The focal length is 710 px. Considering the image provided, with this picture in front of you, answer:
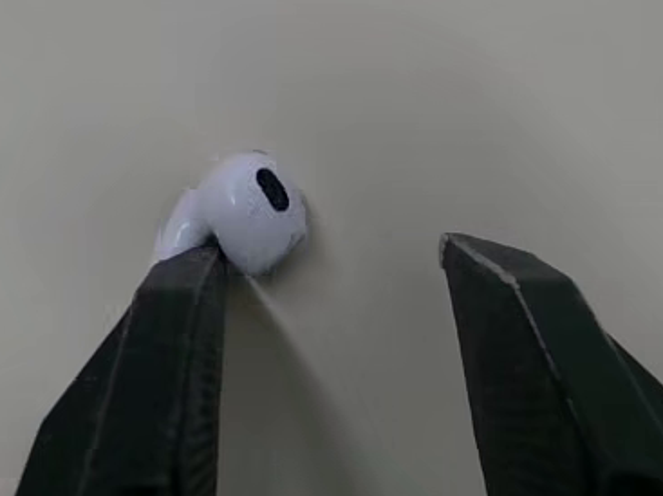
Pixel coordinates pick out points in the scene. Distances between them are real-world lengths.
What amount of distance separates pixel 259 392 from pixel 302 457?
1.1 cm

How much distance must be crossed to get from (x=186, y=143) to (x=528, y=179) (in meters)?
0.06

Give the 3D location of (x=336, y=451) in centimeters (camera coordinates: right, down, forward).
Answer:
(0.1, 2.9, 10.2)

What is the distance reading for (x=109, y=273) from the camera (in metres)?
0.10

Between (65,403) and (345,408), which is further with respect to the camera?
(345,408)

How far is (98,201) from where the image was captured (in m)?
0.10

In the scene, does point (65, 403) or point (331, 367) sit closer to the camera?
point (65, 403)

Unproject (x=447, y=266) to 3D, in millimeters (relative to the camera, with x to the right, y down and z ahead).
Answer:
(16, 2, 98)

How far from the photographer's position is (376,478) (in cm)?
10.2

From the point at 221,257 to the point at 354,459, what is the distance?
0.113 feet

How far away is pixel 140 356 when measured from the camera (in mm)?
68

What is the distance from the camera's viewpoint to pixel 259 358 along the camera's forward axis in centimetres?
10.3

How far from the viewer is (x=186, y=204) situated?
0.326 feet

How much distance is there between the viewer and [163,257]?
0.324ft

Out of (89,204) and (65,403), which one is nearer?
(65,403)

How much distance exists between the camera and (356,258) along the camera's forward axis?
10.9 cm

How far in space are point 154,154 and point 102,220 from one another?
0.51 inches

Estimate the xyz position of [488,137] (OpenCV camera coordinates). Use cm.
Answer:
(2.6, -1.8, 11.7)

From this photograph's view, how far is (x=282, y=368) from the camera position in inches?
4.08
